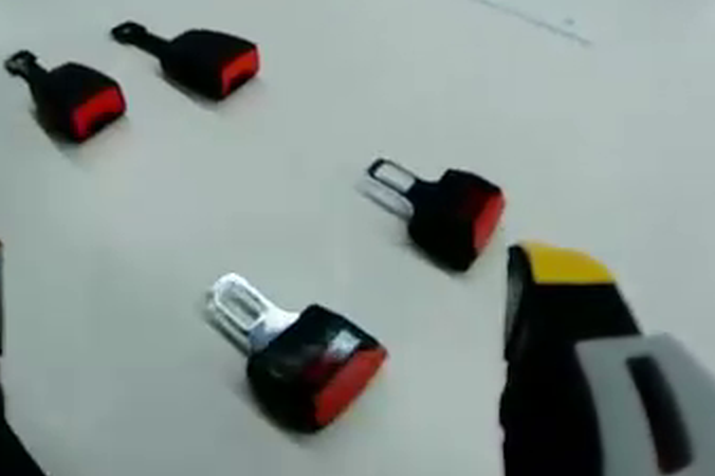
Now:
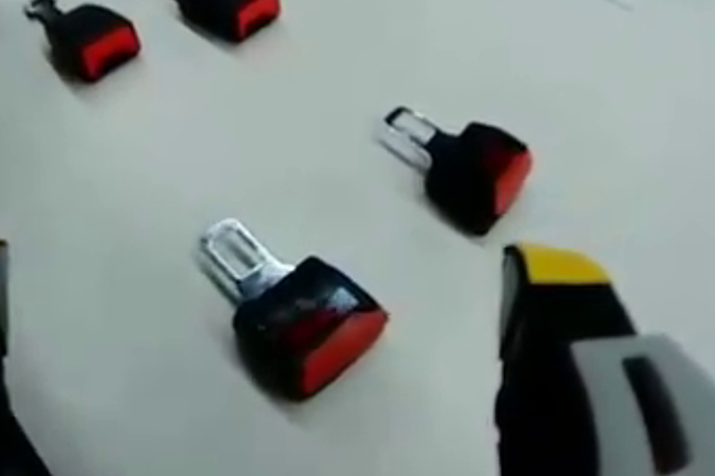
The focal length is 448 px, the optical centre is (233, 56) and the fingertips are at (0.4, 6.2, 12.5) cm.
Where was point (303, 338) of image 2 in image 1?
[312, 378]
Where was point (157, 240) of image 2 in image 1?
[163, 297]
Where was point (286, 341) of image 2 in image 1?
[298, 381]
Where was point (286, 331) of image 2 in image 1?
[297, 372]
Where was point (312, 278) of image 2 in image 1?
[315, 324]
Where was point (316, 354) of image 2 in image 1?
[325, 391]
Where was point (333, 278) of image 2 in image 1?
[334, 322]
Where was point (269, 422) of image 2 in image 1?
[284, 454]
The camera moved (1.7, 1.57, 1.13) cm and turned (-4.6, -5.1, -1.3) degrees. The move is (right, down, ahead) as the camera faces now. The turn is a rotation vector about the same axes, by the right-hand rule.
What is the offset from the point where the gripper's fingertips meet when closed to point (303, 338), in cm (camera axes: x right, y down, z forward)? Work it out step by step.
In image 1: (312, 378)
Lens distortion: too large to triangulate
Estimated depth ≈ 13.8 cm
Right of the camera ≈ 2.5 cm
Down from the camera ≈ 10.2 cm
Offset = (right, down, depth) - fingertips = (2.5, 10.2, 13.8) - (0.4, 6.2, 12.5) = (2.1, 4.0, 1.3) cm
Would the fingertips close on that exact spot? no
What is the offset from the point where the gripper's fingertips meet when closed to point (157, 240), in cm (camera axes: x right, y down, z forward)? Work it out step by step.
In image 1: (163, 297)
Lens distortion: too large to triangulate
Estimated depth ≈ 20.5 cm
Right of the camera ≈ -3.7 cm
Down from the camera ≈ 9.0 cm
Offset = (right, down, depth) - fingertips = (-3.7, 9.0, 20.5) - (0.4, 6.2, 12.5) = (-4.1, 2.8, 8.0) cm
Would the fingertips close on that exact spot? no
